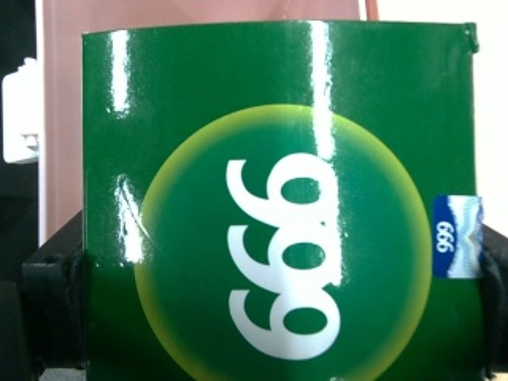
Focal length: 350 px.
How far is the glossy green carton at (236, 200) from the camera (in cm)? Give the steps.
Real size ≈ 6.8 cm
Edge pixels: (85, 202), (436, 199)
Size in the image = √((436 − 85)² + (202 − 199)²) = 351 px
Distance from the camera = focal length × real size / size in the image = 350 × 6.8 / 351 = 6.8 cm
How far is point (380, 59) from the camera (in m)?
0.063
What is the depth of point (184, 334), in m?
0.066
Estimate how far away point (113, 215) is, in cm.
6.7
